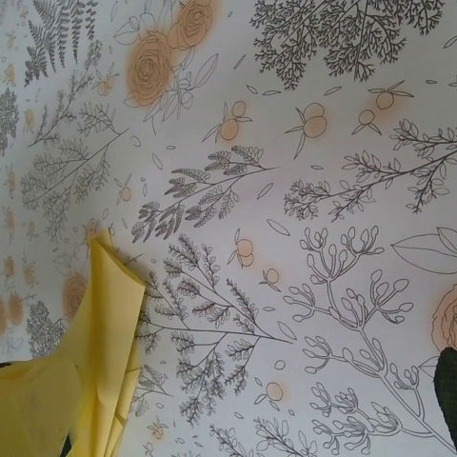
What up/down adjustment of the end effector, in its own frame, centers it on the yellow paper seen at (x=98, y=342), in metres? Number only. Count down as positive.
0.101
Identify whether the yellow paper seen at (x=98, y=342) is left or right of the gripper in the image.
left
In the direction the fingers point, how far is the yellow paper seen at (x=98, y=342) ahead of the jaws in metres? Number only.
0.122
